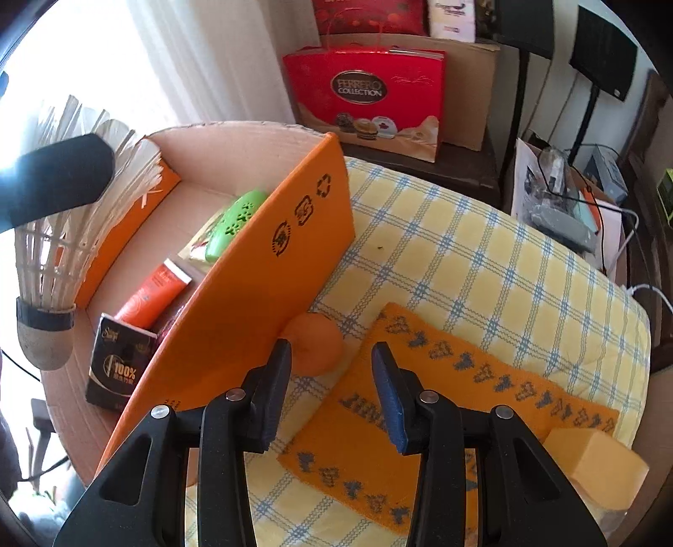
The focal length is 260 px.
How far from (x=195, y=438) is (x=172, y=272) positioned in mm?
189

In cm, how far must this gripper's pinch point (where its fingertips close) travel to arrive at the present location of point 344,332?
3.9

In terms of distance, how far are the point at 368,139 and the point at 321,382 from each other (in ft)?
1.710

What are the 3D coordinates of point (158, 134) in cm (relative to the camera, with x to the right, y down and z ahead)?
(-21.0, -17.6, 22.9)

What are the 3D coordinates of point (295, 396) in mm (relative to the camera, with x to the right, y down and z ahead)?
(-22, 75, 152)

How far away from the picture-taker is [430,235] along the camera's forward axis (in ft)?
0.625

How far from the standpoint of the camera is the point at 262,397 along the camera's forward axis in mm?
74

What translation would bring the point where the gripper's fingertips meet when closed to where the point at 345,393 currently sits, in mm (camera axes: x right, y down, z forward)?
(8, 29, 9)

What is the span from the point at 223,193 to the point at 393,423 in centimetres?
27.2

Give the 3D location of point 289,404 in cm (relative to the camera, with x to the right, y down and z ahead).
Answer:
(-2.6, 8.1, 15.0)

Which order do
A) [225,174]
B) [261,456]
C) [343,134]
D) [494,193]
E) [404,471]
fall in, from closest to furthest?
[404,471]
[261,456]
[225,174]
[494,193]
[343,134]

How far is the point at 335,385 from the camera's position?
14.6 centimetres

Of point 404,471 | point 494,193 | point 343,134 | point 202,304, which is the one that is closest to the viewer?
point 202,304

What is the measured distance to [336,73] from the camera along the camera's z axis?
384mm

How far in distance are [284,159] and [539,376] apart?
22.3 cm

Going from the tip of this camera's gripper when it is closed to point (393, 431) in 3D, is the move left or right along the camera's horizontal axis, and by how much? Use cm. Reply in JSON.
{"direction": "right", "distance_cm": 1.9}

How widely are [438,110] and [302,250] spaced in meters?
0.428

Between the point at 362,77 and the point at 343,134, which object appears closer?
the point at 362,77

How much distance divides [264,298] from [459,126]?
1.878ft

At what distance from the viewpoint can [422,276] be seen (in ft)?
0.579

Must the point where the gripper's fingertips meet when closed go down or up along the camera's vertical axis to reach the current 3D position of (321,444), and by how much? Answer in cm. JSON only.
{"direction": "down", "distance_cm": 5.8}

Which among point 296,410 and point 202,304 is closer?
point 202,304

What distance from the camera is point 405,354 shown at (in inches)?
5.68

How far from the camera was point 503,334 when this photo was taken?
0.475 feet

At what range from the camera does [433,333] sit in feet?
0.486

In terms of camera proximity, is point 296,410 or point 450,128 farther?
point 450,128

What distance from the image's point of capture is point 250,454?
136 mm
